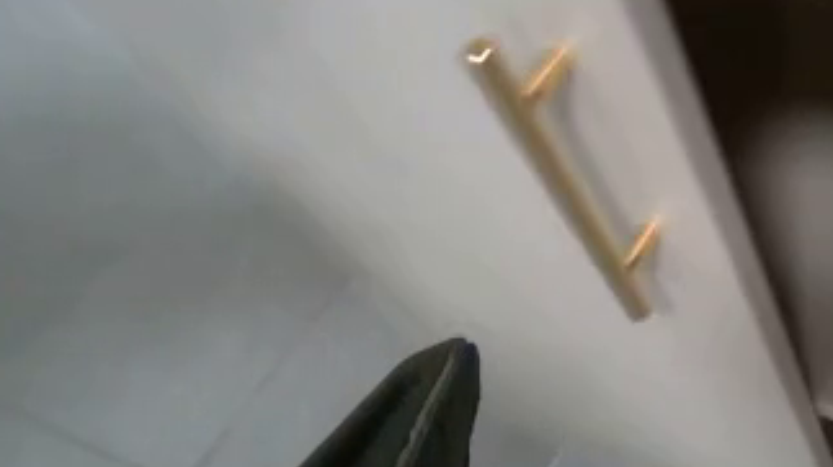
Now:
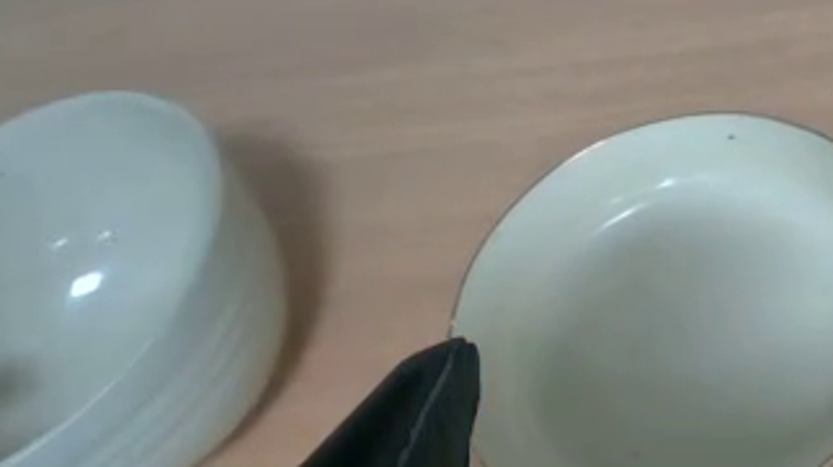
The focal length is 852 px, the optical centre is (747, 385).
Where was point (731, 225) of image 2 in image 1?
out of view
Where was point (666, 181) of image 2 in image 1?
out of view
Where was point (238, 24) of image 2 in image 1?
out of view
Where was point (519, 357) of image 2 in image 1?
out of view
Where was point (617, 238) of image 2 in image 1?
out of view
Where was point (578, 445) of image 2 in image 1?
out of view
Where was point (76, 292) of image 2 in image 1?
out of view
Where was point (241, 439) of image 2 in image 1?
out of view
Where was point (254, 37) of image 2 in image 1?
out of view
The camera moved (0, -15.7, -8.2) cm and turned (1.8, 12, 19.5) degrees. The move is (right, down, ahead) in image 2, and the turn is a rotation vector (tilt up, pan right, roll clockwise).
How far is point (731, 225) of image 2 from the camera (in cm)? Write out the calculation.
Match in image 1: out of view, so can't triangulate
Depth ≈ 28.9 cm
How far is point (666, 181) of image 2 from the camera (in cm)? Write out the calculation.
Match in image 1: out of view, so can't triangulate
Depth ≈ 29.5 cm
